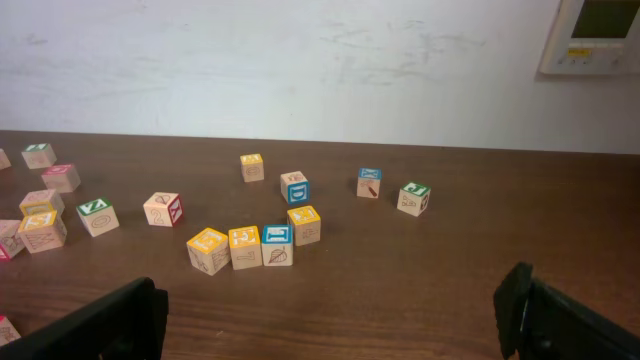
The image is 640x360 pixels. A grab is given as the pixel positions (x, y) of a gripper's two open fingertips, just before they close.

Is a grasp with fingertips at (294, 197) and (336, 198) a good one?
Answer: No

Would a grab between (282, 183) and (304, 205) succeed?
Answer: Yes

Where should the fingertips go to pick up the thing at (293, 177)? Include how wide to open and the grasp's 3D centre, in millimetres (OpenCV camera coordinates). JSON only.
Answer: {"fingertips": [[276, 197], [311, 189]], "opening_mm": 53, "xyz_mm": [-31, 20, 455]}

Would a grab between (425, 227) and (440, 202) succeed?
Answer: No

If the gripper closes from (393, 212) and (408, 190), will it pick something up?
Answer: Yes

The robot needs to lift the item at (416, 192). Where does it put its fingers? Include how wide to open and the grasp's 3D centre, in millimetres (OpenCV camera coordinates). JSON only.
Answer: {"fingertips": [[388, 200], [434, 213]], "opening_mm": 62, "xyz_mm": [124, 37, 430]}

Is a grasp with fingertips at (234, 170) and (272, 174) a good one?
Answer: Yes

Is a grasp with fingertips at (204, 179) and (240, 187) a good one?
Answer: No

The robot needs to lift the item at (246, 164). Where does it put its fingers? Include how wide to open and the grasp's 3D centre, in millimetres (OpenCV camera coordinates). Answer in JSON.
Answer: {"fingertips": [[233, 174], [272, 171]], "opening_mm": 59, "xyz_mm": [-99, -9, 505]}

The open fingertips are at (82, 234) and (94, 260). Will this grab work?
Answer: No

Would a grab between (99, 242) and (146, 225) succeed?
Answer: No

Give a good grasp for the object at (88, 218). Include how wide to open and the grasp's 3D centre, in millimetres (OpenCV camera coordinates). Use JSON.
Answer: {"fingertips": [[78, 233], [125, 218]], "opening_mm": 50, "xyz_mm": [-257, 56, 385]}

